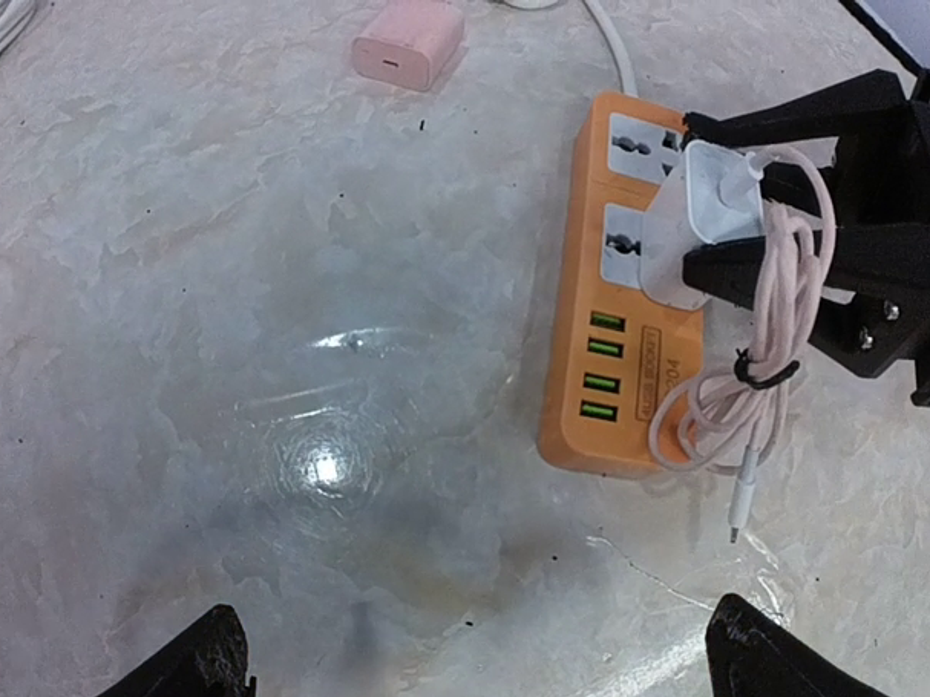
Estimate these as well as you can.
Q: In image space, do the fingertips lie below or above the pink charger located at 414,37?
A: In the photo, the fingertips are below the pink charger located at 414,37.
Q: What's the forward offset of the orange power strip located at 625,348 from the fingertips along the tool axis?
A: Roughly 99mm ahead of the tips.
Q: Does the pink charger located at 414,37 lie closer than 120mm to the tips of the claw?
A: no
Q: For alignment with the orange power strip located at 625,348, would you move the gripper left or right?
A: From what I can see, right.
